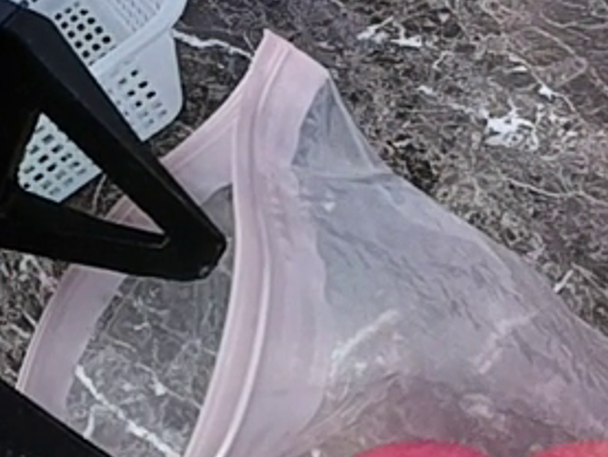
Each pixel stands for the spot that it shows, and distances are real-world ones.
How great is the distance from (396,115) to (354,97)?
30mm

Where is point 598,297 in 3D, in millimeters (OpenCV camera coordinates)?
(149, 35, 362)

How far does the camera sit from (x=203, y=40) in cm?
51.7

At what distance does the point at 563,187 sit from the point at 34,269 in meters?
0.320

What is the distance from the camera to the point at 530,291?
36.9 cm

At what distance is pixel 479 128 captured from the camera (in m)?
0.425

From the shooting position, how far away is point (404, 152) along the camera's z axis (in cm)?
43.0

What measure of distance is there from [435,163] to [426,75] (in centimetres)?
6.4

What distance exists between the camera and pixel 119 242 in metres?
0.189

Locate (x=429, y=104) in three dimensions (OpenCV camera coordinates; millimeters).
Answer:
(76, -72, 442)

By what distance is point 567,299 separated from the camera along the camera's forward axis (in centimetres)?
36.5

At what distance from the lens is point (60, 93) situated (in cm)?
16.6

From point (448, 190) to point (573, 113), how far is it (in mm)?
88

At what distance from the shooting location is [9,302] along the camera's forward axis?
445 mm

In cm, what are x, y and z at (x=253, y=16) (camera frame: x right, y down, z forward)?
(-3.3, -14.8, 51.5)

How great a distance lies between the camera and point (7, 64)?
164 mm
